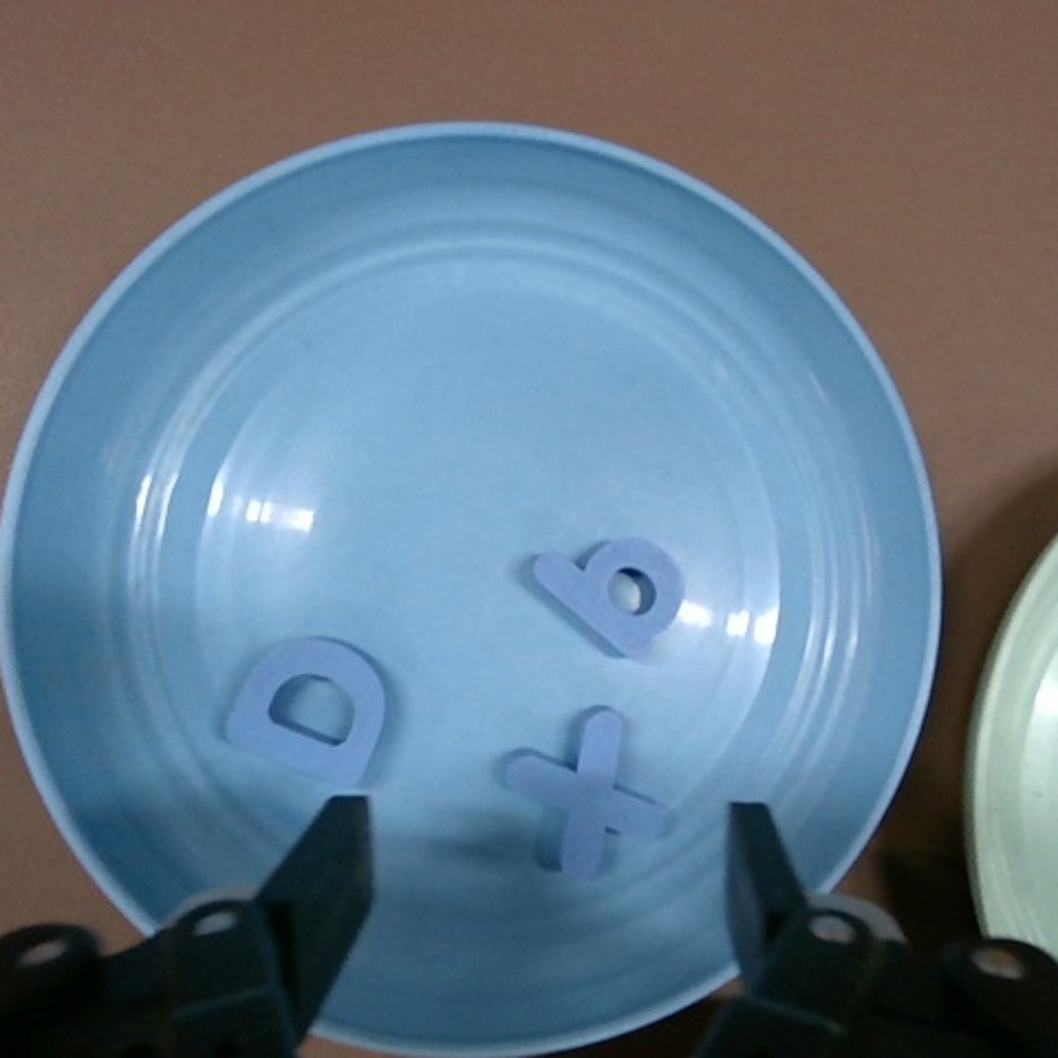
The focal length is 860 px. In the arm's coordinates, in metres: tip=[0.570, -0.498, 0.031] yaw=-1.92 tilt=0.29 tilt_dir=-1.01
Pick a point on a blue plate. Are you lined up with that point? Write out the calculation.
Blue plate: at (133, 422)
Going straight down, the gripper lands at: (533, 829)
Gap right in the picture ~ -0.086 m
Gap up in the picture ~ 0.091 m
Picture right, in the arm's axes = (cos(yaw), sin(yaw)) = (cos(-1.92), sin(-1.92)) = (-0.342, -0.940)
Picture up, in the arm's axes = (-sin(yaw), cos(yaw)) = (0.940, -0.342)
Move = gap right * picture right + gap up * picture up = -0.086 * (-0.342, -0.940) + 0.091 * (0.940, -0.342) = (0.115, 0.050) m
Goal = tip + move = (0.570, -0.498) + (0.115, 0.050) = (0.685, -0.448) m
Distance to move = sqrt(0.115**2 + 0.050**2) = 0.125 m
Lined up (within 0.02 m)? 0.125 >= 0.02, so no
